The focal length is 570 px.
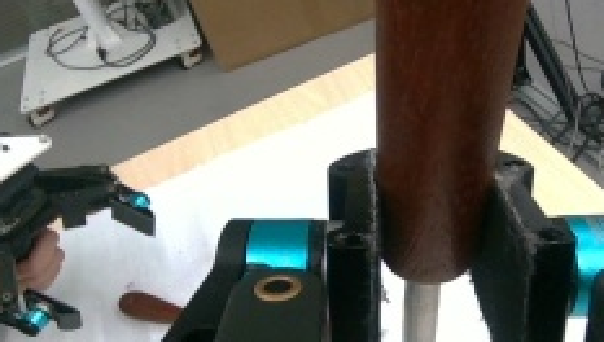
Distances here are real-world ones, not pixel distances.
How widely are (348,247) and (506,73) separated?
0.033m

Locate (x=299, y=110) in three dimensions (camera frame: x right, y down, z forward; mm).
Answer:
(-1, -75, 704)

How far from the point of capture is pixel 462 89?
0.247 ft

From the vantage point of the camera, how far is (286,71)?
1.951m

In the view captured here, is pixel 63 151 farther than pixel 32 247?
Yes

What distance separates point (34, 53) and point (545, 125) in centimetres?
198.7

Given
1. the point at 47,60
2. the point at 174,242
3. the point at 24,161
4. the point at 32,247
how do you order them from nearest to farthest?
1. the point at 24,161
2. the point at 32,247
3. the point at 174,242
4. the point at 47,60

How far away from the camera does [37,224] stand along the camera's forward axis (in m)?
0.455

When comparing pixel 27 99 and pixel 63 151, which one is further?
pixel 27 99

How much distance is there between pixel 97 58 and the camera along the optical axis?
2211 mm

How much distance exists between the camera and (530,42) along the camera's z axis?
1.411m

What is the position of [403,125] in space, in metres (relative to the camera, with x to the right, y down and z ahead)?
(0.015, -0.007, 0.082)

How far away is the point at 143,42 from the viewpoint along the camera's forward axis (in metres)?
2.170

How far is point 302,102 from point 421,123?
63.9 cm

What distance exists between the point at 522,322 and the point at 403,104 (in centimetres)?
3.6

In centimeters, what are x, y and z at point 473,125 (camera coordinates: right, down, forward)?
(2.5, -0.7, 7.9)

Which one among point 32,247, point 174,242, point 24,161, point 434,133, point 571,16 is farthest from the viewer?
point 571,16

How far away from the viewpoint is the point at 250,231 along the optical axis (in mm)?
86

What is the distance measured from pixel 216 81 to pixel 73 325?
5.493ft

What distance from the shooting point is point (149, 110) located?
200.1 cm

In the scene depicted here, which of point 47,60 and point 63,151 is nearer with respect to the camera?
point 63,151

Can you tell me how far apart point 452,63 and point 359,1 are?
204.5cm

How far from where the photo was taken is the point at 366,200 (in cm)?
8.7
